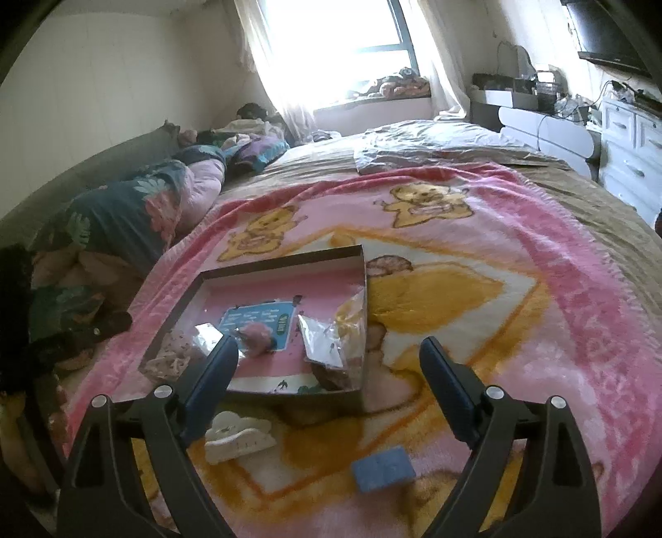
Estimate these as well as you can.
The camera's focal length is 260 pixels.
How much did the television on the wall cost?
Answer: I can't tell its price from a photo.
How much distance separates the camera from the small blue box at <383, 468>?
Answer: 142 mm.
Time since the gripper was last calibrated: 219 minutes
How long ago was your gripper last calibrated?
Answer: 219 minutes ago
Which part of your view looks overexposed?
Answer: The window at the back is washed out by bright daylight.
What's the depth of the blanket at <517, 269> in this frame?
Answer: 280 mm.
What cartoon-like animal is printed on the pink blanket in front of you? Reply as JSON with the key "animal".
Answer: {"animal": "bear"}
